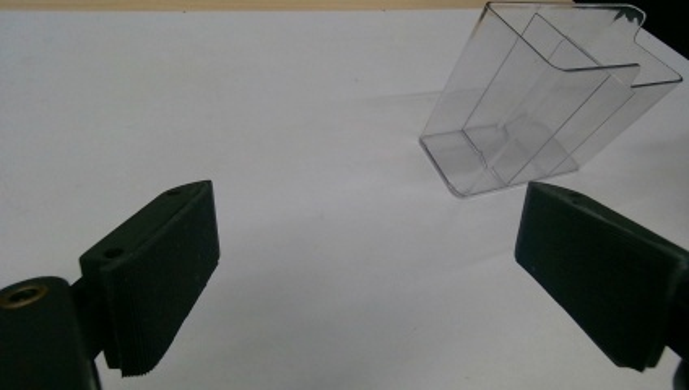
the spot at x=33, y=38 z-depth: 0.247 m
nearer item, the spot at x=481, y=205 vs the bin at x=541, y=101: The bin at x=541, y=101
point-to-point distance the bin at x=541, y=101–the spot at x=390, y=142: 0.106 m
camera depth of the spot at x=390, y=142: 0.257 m
